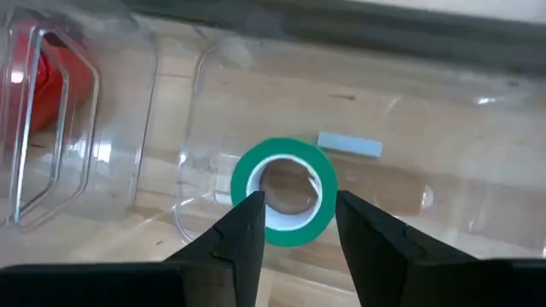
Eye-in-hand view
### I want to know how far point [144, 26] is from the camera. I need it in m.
0.191 m.

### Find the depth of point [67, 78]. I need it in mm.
205 mm.

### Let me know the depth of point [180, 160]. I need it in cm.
19.2 cm.

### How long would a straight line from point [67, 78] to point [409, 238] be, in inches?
9.7 in.

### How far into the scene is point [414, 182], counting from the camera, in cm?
16.7 cm.

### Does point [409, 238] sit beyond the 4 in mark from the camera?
No.

